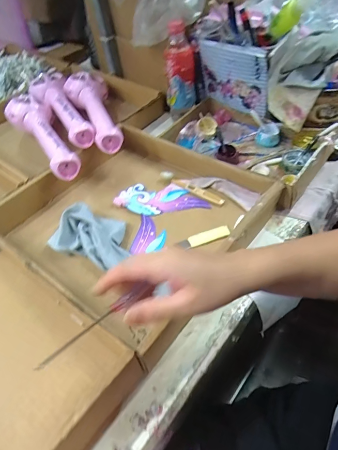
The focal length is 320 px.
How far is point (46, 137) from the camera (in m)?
0.622
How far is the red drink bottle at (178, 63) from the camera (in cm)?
67.4
